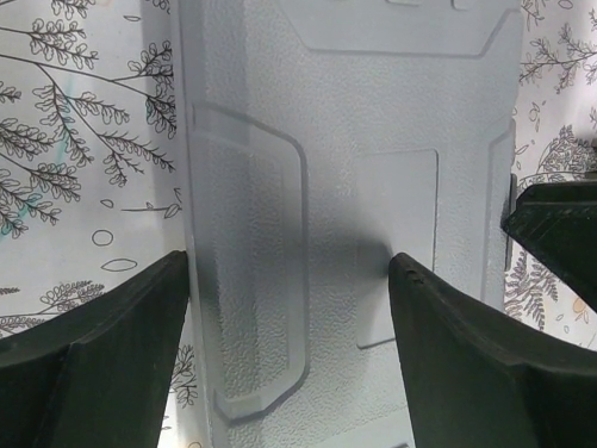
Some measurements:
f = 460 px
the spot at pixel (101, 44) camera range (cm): 14.2
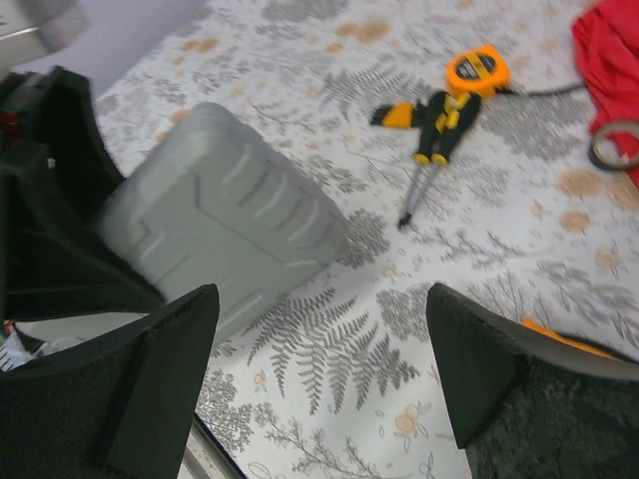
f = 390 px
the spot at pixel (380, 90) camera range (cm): 45.6
